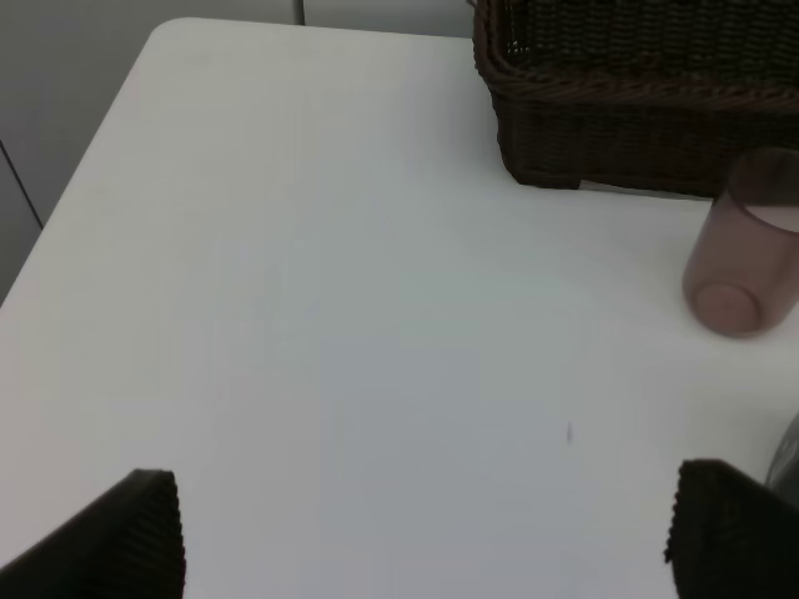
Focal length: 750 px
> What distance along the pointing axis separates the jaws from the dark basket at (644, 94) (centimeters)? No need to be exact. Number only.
36
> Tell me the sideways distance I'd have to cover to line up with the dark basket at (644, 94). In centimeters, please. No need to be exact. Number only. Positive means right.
14
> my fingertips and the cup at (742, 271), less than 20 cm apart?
no
